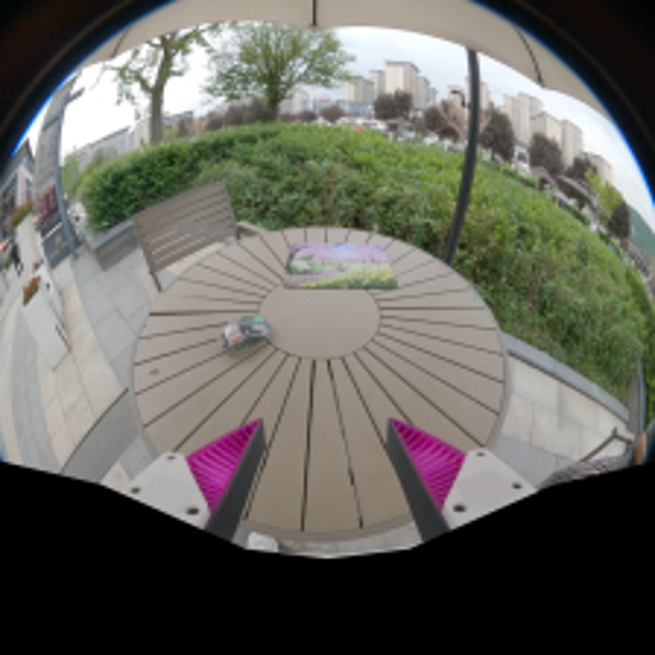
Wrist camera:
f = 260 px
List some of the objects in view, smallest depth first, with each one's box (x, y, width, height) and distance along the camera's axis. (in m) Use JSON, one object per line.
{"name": "colorful landscape picture", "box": [284, 243, 114, 46], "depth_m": 0.648}
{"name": "brown wooden bench", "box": [132, 181, 108, 108], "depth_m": 0.983}

